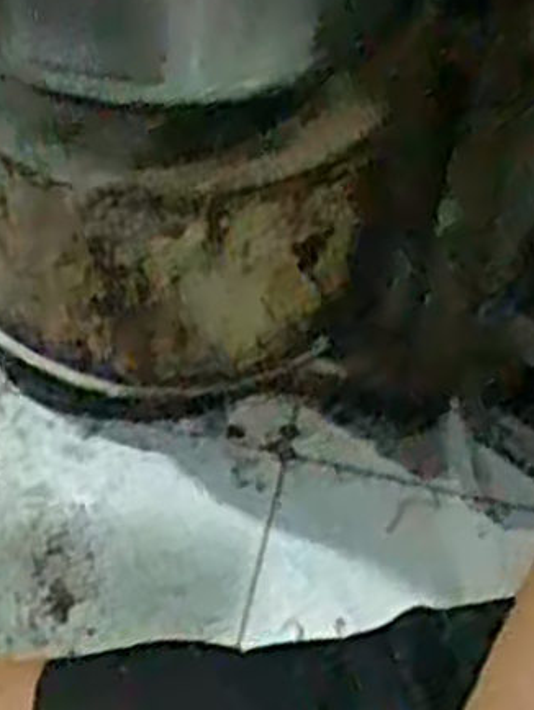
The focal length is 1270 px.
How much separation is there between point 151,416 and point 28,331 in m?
0.162

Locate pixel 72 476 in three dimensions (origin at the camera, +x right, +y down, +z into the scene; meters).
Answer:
(-0.200, 0.125, 1.312)

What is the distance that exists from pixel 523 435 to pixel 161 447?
381mm

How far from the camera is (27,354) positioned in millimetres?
1348

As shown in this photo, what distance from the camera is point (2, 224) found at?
1.259m

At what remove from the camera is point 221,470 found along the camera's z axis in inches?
53.08

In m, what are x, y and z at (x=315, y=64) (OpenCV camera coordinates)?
(0.044, -0.261, 1.130)

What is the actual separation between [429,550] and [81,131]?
550mm

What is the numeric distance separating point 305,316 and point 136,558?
308 mm

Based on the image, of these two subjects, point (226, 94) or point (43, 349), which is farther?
point (43, 349)

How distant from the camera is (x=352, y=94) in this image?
1.176 metres

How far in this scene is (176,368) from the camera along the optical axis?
4.348 feet

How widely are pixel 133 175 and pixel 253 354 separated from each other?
11.64 inches

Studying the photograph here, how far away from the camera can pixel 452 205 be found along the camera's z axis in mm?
1353

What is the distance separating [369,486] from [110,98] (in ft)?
1.751

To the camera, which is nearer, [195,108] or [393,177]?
[195,108]

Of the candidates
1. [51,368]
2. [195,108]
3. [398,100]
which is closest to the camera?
[195,108]

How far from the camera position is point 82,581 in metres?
1.238

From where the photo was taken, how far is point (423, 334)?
1402 mm

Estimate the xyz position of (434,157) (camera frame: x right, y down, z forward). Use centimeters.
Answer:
(17.2, -20.3, 131.0)

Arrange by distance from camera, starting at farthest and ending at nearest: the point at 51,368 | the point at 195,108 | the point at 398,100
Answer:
the point at 51,368, the point at 398,100, the point at 195,108

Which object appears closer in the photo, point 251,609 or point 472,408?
point 251,609

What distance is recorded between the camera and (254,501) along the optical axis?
1.325 meters
